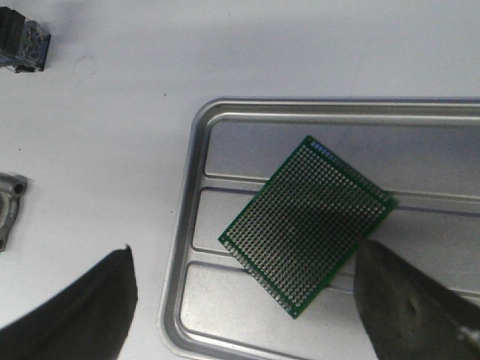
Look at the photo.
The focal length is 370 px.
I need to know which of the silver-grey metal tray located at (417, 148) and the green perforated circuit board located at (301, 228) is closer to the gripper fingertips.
The green perforated circuit board.
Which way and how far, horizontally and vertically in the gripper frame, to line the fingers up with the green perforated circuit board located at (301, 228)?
0.031 m to the right, then 0.030 m down.
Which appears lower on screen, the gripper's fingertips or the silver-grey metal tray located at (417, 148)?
The gripper's fingertips.
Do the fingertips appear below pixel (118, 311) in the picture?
No.
